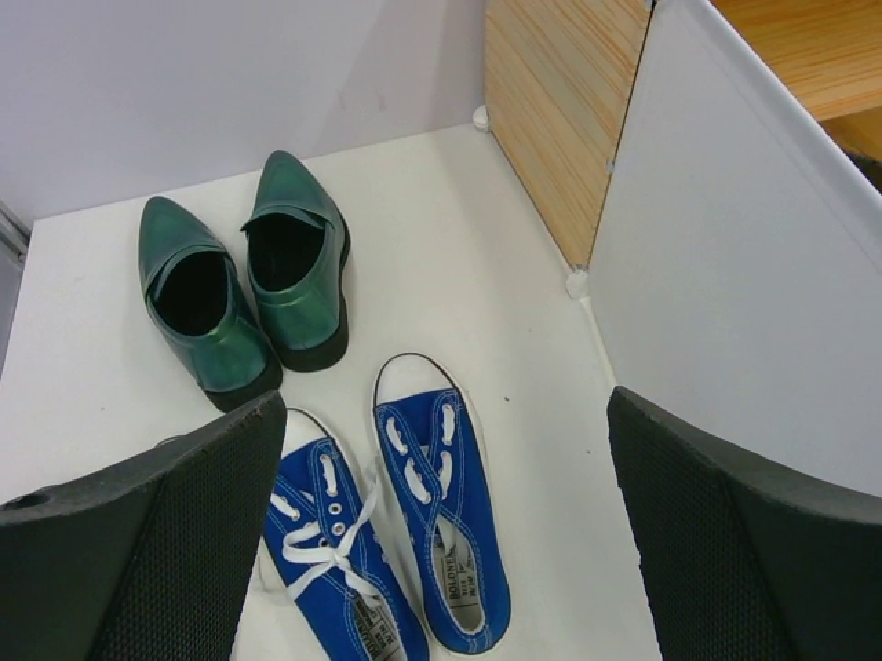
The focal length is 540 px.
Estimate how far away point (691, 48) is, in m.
0.30
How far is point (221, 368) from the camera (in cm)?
46.6
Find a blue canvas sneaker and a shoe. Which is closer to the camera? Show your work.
Blue canvas sneaker: pixel (320, 537), depth ~ 39.9 cm
Shoe: pixel (190, 289), depth ~ 51.8 cm
Comparison: 39.9 < 51.8
Closer to the camera: blue canvas sneaker
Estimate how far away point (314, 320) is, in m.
0.50
